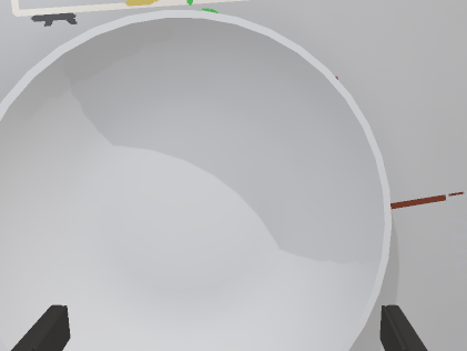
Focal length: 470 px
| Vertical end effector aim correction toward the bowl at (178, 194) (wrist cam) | up |
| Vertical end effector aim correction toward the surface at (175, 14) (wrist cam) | up |
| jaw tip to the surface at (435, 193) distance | 137 mm |
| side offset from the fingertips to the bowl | 24 mm to the left |
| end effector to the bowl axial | 71 mm |
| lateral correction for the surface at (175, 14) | 21 mm to the left |
